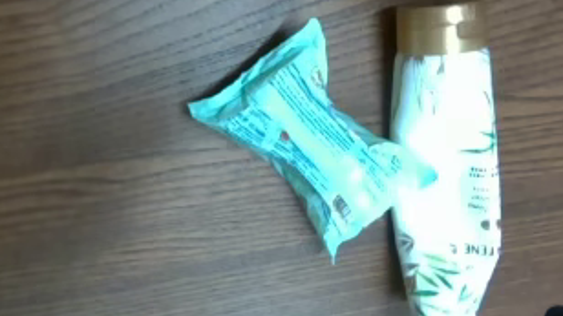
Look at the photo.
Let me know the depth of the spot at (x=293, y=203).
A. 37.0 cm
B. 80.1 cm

A.

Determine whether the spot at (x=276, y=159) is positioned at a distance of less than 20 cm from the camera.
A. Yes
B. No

B.

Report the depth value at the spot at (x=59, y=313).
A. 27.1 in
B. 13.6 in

B.

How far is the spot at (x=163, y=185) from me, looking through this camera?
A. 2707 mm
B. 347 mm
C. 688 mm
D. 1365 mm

B.

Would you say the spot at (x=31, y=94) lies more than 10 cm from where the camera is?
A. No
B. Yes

B.

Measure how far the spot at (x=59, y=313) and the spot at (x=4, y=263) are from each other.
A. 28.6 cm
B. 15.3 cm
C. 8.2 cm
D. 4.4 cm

D.

